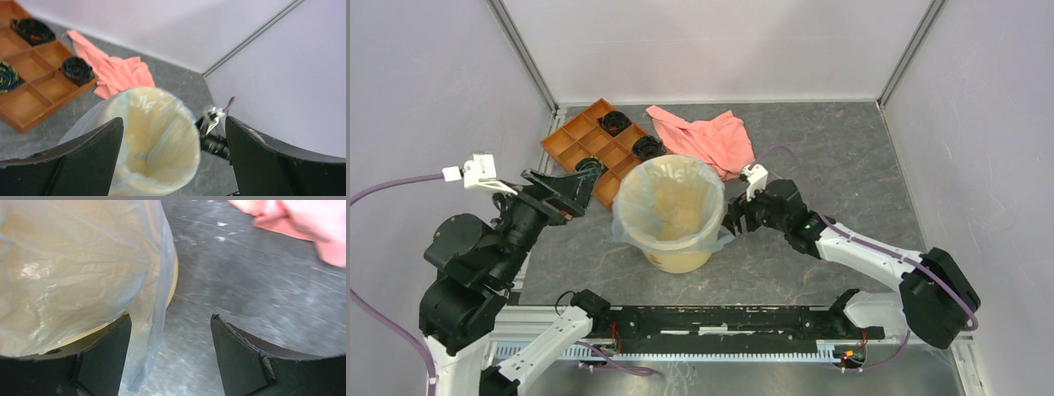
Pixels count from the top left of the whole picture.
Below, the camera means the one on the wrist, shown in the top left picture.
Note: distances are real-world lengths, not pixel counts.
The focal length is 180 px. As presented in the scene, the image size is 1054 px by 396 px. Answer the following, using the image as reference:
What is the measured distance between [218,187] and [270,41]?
2.533 feet

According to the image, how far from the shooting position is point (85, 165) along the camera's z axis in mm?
86

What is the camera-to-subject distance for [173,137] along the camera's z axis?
47.5 centimetres

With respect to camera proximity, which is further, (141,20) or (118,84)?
(141,20)

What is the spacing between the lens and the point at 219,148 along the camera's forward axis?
50.4 cm

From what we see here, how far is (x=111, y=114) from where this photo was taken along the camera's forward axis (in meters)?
0.337

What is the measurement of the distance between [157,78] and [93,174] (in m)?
0.775

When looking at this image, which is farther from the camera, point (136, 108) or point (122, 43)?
point (122, 43)

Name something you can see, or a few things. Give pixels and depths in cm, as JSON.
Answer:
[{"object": "bag", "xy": [163, 135], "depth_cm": 49.0}]

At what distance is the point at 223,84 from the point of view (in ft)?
3.616

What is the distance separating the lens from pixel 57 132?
475 mm

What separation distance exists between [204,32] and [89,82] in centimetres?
61.0

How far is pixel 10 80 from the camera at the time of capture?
426mm

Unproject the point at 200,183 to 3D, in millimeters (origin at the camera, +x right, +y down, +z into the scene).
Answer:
(99, 342, 704)

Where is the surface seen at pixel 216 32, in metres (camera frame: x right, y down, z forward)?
(0.213, -0.346, 0.920)

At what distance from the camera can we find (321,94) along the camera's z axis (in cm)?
73.3

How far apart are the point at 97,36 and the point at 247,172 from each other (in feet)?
2.637

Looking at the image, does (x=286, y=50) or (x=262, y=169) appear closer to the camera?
(x=262, y=169)
